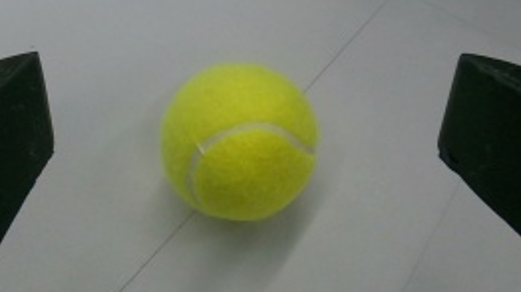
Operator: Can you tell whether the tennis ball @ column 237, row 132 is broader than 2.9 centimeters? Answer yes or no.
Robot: Yes
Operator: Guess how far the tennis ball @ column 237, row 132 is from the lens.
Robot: 156 millimeters or so.
